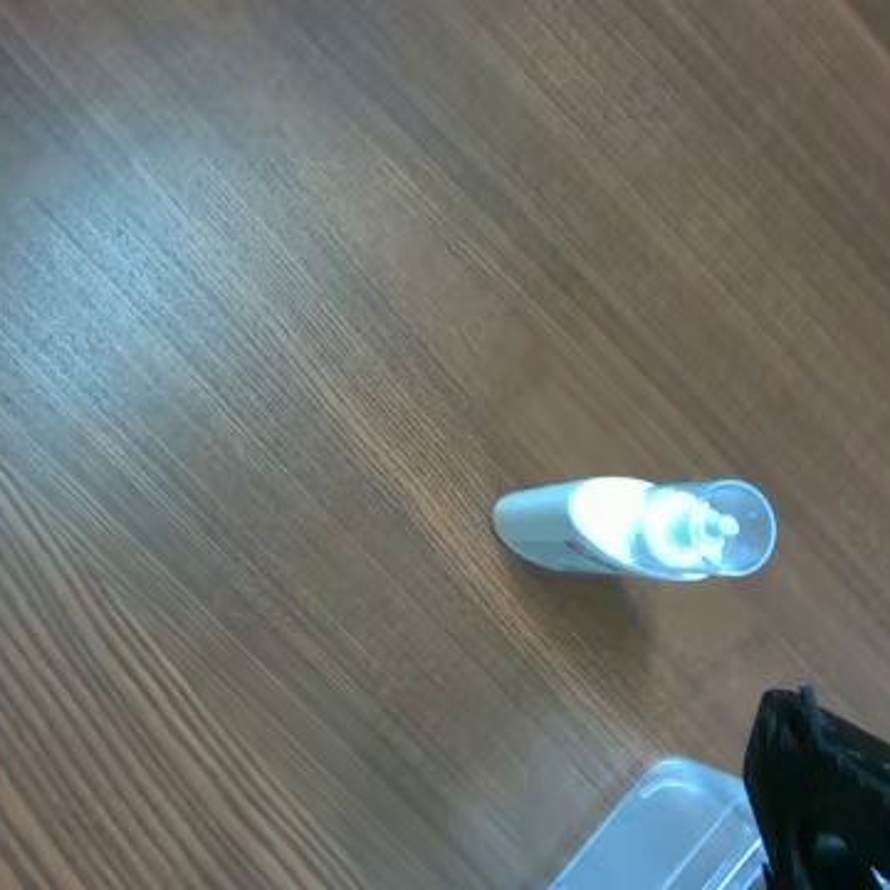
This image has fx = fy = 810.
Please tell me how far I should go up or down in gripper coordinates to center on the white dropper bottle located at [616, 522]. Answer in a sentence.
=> The up/down move of the end effector in its own frame that lines it up with the white dropper bottle located at [616, 522] is 3.0 in down.
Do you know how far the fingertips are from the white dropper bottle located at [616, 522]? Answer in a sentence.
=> The distance separating the white dropper bottle located at [616, 522] from the fingertips is 8.1 in.
